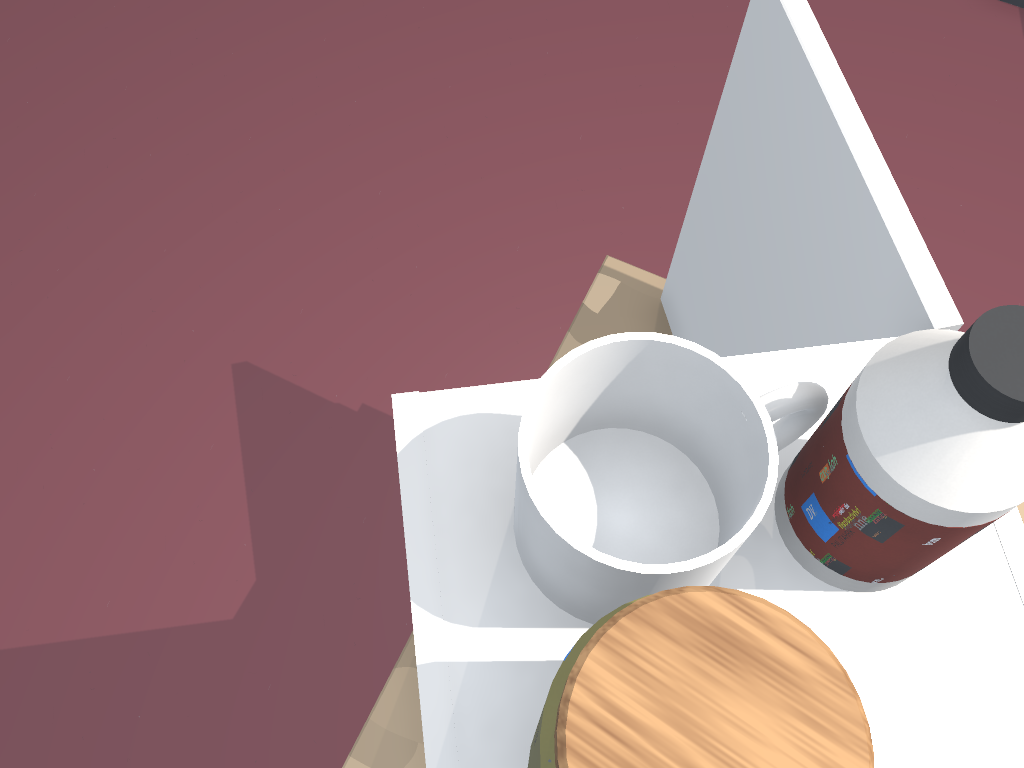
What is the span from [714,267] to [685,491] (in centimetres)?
33.9

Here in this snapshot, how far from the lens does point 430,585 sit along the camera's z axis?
375mm

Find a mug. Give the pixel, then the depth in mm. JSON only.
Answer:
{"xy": [645, 468], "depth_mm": 393}

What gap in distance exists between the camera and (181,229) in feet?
5.51

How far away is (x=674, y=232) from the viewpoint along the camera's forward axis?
1.69 m

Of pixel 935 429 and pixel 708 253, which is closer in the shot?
pixel 935 429

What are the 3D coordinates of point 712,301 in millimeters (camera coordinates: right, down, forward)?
(147, -60, 713)

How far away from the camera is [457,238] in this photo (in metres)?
1.68

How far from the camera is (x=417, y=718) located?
695 millimetres

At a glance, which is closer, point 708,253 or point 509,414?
point 509,414

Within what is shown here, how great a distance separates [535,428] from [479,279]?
131.6 centimetres

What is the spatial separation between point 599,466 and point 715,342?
1.170 ft

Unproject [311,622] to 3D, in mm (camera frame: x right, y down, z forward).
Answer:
(-286, 340, 1392)

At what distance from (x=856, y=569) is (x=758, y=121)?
310 millimetres

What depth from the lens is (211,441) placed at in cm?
150.9

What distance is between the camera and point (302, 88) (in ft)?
5.97

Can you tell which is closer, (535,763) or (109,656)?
(535,763)

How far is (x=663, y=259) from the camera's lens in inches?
65.67
